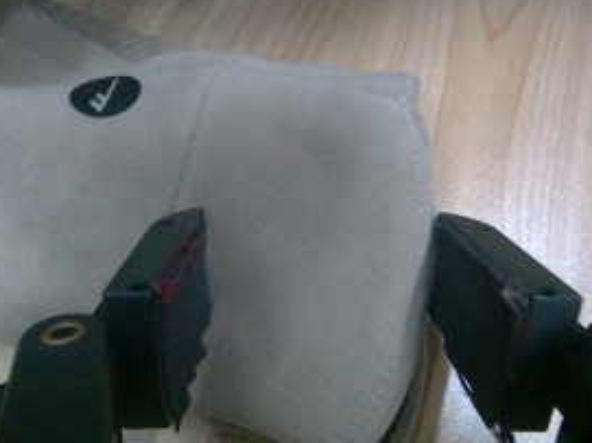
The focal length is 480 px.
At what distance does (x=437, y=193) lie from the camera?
0.122 meters

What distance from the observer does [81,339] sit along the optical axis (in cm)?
6.2

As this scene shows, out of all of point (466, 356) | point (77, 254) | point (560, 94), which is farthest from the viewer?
point (560, 94)

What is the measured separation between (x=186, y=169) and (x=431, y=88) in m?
0.075

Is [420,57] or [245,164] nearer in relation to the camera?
[245,164]

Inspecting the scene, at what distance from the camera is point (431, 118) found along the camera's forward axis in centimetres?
13.4

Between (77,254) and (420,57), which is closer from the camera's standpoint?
(77,254)

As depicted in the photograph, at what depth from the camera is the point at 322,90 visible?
0.393ft

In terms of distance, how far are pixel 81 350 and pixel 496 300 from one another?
6.0 cm

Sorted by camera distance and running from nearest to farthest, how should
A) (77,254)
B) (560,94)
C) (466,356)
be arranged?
(466,356)
(77,254)
(560,94)

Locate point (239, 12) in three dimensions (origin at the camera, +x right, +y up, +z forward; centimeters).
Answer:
(-1.8, 6.7, 15.3)

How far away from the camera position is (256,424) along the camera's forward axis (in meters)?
0.089

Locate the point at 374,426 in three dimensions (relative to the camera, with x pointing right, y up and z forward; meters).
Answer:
(0.014, -0.037, 0.086)

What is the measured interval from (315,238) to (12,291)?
2.63 inches

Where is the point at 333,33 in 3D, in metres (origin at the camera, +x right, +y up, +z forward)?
(0.011, 0.058, 0.148)

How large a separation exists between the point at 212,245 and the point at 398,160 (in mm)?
45

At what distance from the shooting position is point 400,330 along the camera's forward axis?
0.299ft

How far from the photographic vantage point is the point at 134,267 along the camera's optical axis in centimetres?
7.3

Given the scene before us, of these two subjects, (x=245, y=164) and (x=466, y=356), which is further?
(x=245, y=164)

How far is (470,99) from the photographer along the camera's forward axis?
0.137m

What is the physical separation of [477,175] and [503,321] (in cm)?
6.3

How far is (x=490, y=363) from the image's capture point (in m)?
0.075

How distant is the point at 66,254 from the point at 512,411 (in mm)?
92
